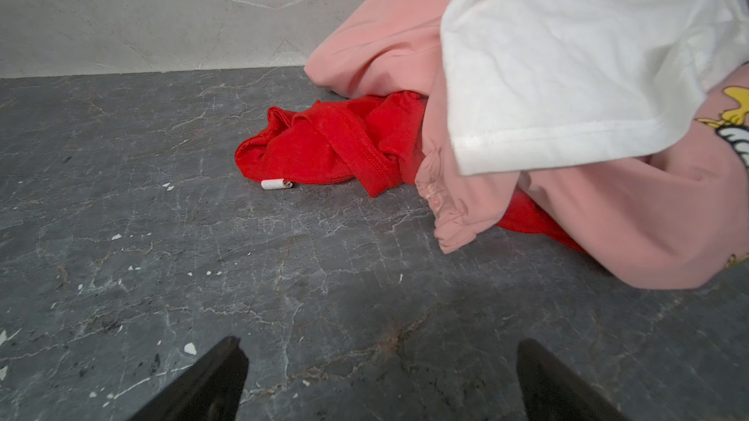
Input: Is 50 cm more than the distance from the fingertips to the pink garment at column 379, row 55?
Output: yes
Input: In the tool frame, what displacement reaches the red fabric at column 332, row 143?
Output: 3.5 cm to the left, 2.1 cm up, 14.7 cm forward
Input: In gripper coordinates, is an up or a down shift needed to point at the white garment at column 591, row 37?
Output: up
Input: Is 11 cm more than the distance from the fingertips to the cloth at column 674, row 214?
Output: no
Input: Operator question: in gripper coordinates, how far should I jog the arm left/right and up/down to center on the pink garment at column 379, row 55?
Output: 0.2 cm to the right, 7.7 cm up
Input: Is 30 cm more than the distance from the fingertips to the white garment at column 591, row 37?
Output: yes
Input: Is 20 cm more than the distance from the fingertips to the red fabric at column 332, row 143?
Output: yes
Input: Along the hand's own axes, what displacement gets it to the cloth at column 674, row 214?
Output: 13.8 cm to the right, 2.0 cm up, 4.8 cm forward
